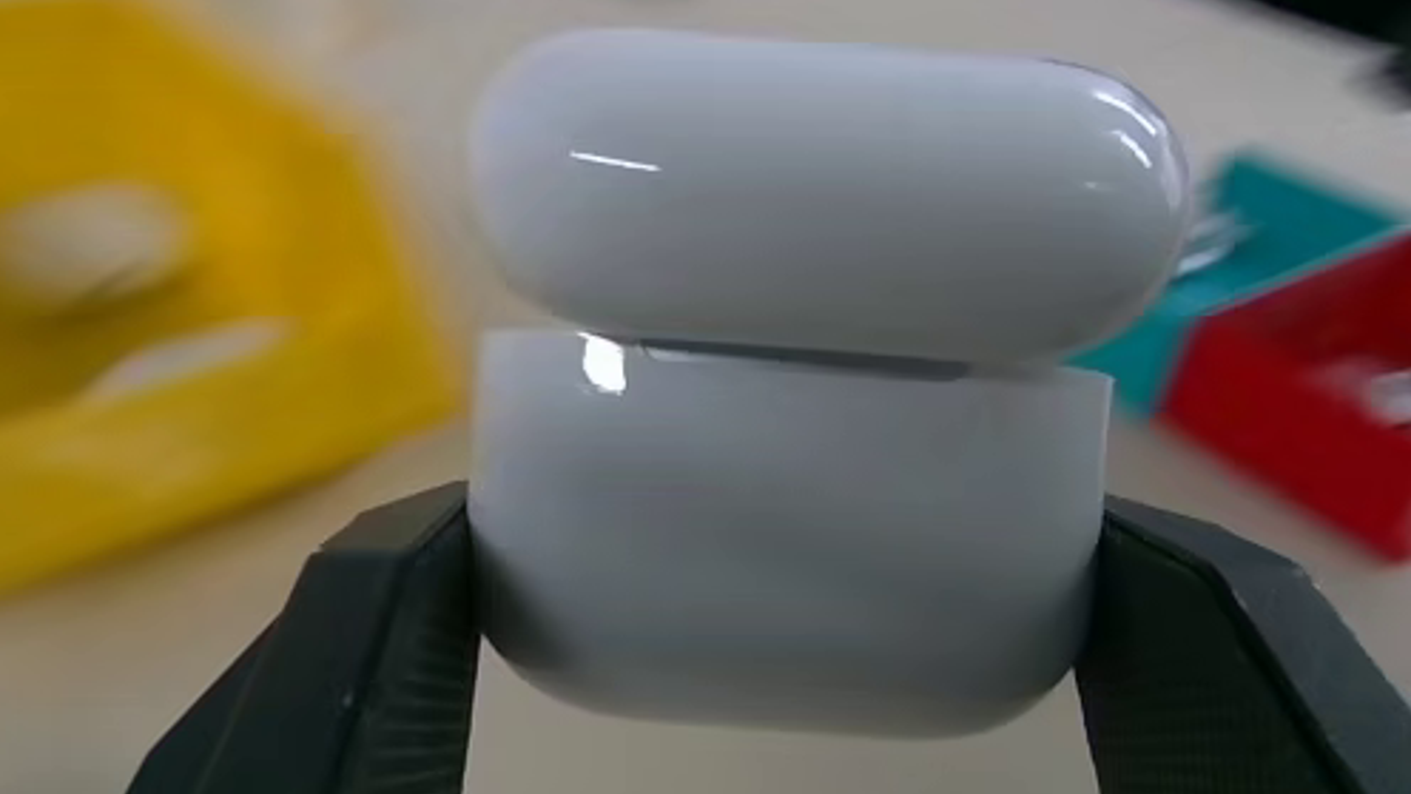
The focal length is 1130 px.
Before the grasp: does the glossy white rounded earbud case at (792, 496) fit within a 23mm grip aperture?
No
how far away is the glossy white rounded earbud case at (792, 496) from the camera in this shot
8.5cm
